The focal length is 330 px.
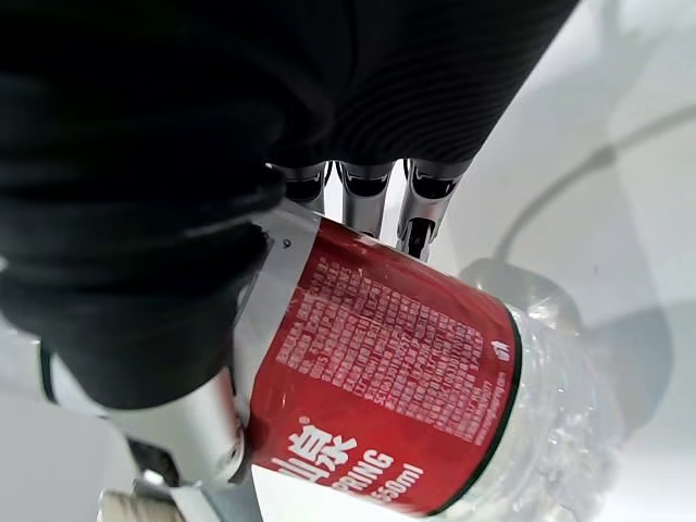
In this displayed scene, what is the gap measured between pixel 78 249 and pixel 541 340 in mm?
111

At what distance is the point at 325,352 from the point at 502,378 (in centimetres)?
4.9

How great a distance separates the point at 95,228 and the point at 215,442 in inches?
2.12

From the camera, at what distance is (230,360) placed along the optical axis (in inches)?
2.85

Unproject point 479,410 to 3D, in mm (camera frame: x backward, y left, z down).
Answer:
(-85, -36, 35)

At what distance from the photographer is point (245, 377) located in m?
0.076

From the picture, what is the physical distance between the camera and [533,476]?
89mm

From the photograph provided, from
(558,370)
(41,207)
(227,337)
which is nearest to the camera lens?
(41,207)

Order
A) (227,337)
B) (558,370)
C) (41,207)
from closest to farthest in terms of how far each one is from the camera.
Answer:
(41,207) < (227,337) < (558,370)

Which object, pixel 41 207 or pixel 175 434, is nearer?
pixel 41 207

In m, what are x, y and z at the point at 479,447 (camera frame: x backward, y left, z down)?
(-0.084, -0.036, 0.044)

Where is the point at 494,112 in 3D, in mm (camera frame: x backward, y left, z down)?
(-65, -31, -33)

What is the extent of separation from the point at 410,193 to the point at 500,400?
7.1cm

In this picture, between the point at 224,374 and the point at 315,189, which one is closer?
the point at 224,374

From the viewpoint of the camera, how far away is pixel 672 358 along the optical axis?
9.6 centimetres

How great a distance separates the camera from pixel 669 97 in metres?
0.102

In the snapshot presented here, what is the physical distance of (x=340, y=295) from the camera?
8.2 centimetres

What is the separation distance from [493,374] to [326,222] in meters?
0.061

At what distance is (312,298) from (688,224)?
0.116 meters

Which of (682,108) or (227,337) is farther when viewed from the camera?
(682,108)

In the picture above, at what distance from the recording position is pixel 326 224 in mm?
91

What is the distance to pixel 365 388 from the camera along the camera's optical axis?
0.079m

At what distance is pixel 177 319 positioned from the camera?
0.178 ft
